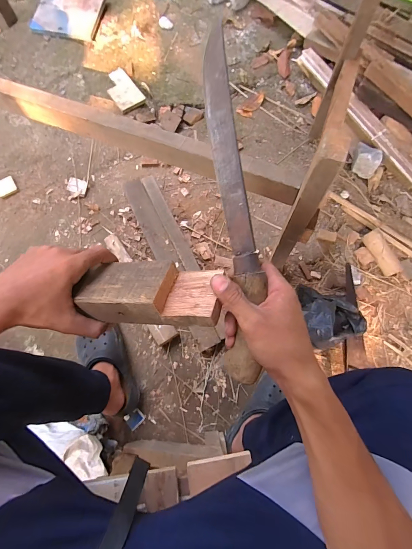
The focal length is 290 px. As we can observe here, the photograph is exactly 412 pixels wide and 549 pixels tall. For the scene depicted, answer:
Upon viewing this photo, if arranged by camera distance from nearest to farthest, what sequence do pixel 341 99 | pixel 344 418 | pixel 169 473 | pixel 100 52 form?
1. pixel 344 418
2. pixel 169 473
3. pixel 341 99
4. pixel 100 52

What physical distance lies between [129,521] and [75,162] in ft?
3.158

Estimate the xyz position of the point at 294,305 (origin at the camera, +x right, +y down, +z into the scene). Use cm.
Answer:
(8.5, 3.0, 27.3)

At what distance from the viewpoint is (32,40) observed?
1.120 m

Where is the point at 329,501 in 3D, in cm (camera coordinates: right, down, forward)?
(11.6, 21.4, 27.0)

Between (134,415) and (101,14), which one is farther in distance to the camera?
(101,14)

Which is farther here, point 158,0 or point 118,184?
point 158,0

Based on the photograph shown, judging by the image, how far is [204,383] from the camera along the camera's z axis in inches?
30.21

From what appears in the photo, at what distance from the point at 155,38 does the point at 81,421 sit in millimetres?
1384

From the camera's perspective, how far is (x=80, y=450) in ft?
2.156

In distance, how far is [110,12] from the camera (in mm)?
1169

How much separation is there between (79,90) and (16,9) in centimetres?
51.7

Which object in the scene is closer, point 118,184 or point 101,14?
point 118,184

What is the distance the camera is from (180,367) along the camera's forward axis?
0.778 meters

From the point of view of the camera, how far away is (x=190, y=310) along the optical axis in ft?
0.928

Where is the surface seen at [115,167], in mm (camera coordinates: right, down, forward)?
(-303, -358, 960)

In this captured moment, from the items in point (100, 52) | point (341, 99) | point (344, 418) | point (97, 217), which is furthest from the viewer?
point (100, 52)

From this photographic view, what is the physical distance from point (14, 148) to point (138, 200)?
1.639ft

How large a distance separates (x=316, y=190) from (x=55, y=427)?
78.0 cm

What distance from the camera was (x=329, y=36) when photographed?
95.6 cm

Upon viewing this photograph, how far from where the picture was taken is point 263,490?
0.347 m

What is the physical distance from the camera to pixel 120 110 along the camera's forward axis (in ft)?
3.295
